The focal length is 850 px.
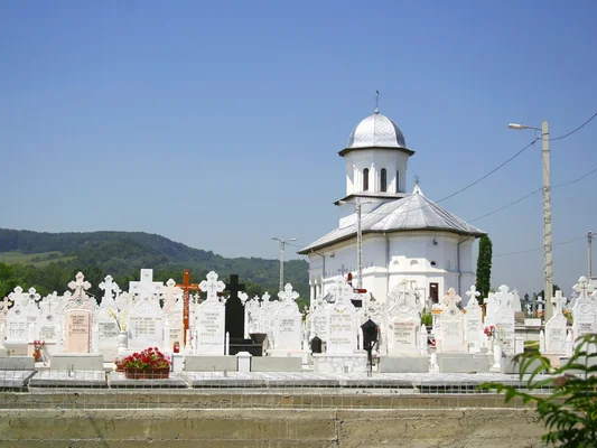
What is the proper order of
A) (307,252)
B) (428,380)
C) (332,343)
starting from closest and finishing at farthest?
1. (428,380)
2. (332,343)
3. (307,252)

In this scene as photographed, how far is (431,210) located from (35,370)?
1791 inches

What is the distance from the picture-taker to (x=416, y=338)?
2229 cm

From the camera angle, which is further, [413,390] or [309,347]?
[309,347]

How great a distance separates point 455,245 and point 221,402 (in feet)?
153

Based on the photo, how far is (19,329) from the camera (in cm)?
2862

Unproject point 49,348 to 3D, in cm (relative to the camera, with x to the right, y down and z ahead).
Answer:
(-753, 378, 2566)

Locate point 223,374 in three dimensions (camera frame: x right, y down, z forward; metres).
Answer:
(-1.52, 3.05, 17.21)

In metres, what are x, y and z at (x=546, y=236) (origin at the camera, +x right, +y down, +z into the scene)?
(7.16, 0.37, 24.61)

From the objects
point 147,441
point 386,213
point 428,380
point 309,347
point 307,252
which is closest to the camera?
point 147,441

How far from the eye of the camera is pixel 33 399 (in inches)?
518

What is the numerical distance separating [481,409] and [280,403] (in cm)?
324

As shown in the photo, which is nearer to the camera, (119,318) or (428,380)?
(428,380)

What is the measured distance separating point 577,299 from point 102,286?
55.0 ft

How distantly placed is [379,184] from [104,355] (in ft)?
148

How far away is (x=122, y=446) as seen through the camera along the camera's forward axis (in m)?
12.7

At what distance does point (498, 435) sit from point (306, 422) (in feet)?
10.1

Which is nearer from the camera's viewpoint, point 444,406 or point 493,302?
point 444,406

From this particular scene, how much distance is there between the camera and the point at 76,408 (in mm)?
13127

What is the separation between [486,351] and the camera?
25659 mm

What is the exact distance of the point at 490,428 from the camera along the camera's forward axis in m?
13.6

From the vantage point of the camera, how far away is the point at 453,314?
942 inches

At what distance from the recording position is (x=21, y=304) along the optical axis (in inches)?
1269
